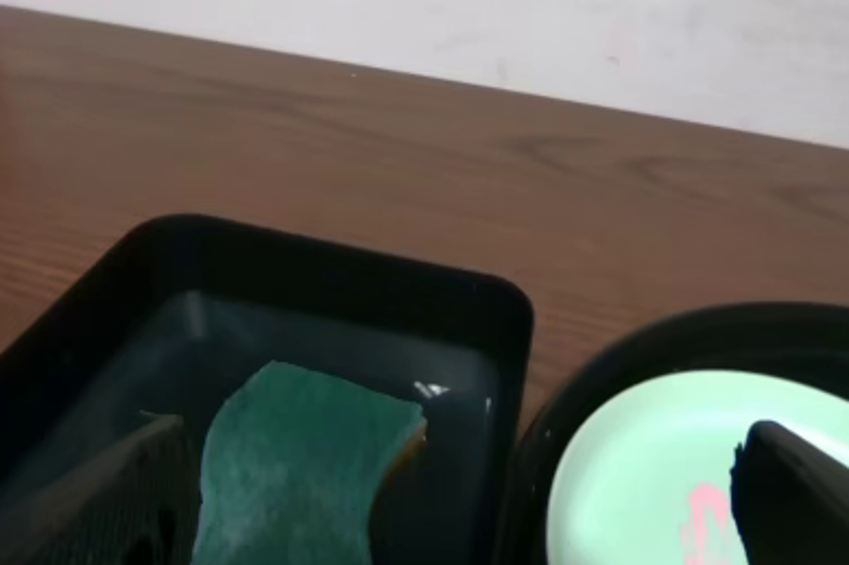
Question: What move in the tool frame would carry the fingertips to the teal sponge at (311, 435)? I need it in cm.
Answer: left 5.5 cm, down 11.1 cm, forward 11.9 cm

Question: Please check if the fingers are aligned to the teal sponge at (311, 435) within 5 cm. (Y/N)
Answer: N

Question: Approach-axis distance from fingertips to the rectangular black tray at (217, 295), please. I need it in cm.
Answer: 22.3 cm

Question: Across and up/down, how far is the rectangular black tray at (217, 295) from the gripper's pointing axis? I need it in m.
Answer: left 0.123 m, down 0.120 m

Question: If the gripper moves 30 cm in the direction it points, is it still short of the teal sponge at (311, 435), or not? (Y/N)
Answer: N

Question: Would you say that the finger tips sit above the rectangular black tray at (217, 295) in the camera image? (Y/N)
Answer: N

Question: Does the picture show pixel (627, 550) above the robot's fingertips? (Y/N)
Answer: N

